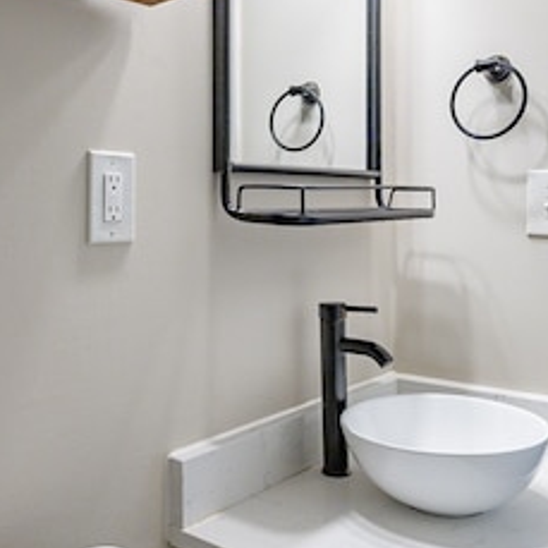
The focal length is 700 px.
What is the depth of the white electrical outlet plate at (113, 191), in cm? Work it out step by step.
Opposite edges: (110, 150), (110, 244)
Actual size ≈ 12.3 cm
Apparent size = 244 − 150 = 94 px
Depth = focal length × actual size ÷ apparent size = 700 × 12.3 ÷ 94 = 91.6 cm
